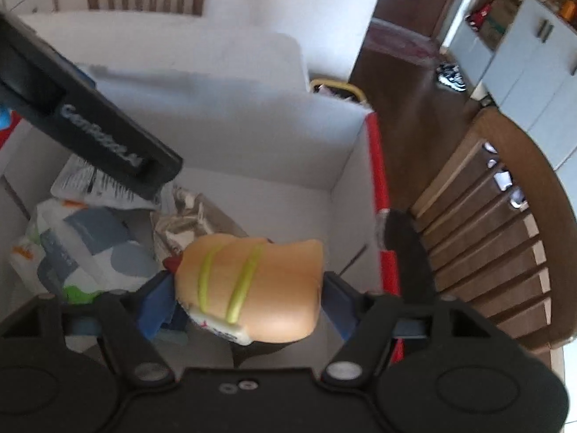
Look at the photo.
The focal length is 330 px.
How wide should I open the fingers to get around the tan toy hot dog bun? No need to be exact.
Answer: Just about 6 centimetres.
